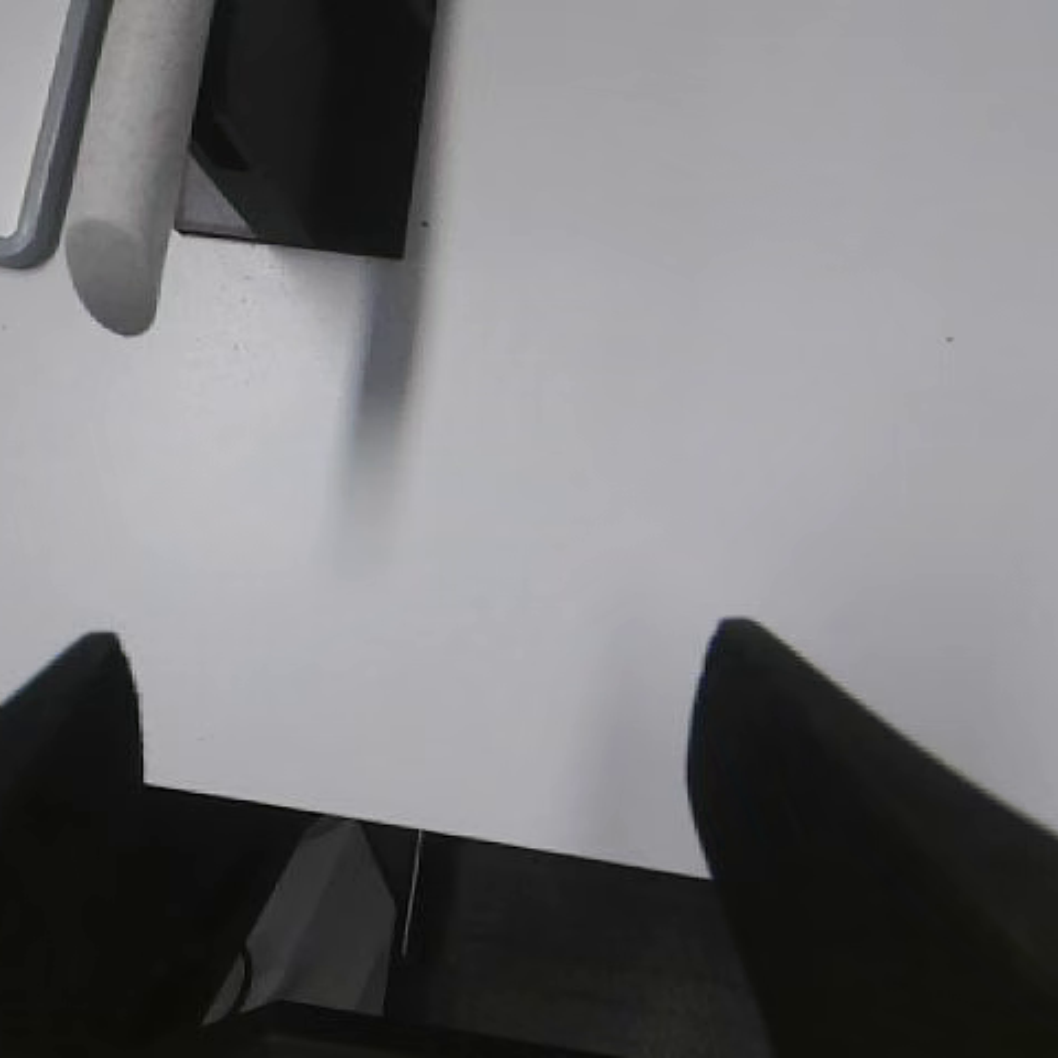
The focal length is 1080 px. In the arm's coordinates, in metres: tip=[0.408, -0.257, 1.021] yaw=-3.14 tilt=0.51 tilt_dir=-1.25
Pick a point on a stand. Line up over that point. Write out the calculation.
Stand: at (311, 124)
Where the gripper would land: (529, 604)
Gap right in the image ~ -0.064 m
Gap up in the image ~ 0.150 m
Image right, in the arm's axes = (cos(yaw), sin(yaw)) = (cos(-3.14), sin(-3.14)) = (-1.000, -0.002)
Image up, in the arm's axes = (-sin(yaw), cos(yaw)) = (0.002, -1.000)
Move = gap right * image right + gap up * image up = -0.064 * (-1.000, -0.002) + 0.150 * (0.002, -1.000) = (0.064, -0.150) m
Goal = tip + move = (0.408, -0.257) + (0.064, -0.150) = (0.472, -0.407) m
Length of the move = sqrt(0.064**2 + (-0.150)**2) = 0.163 m
Already lined up (within 0.02 m)? 0.163 >= 0.02, so no
